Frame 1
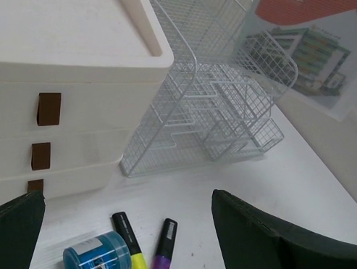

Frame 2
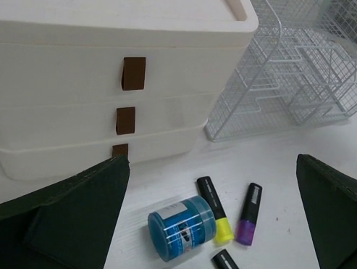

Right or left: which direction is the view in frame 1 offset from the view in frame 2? Right
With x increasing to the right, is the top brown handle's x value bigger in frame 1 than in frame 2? No
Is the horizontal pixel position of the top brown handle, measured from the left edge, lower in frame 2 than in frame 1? No
